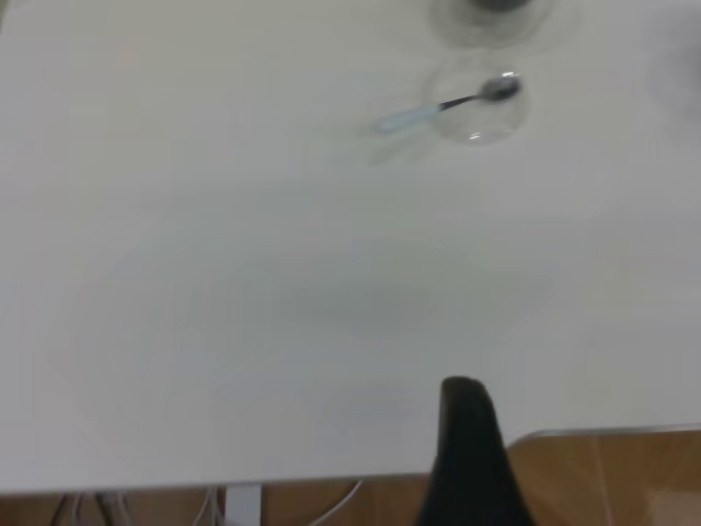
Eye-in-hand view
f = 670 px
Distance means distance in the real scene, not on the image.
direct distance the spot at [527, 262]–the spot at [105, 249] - 32.6 centimeters
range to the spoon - 57.7 centimeters
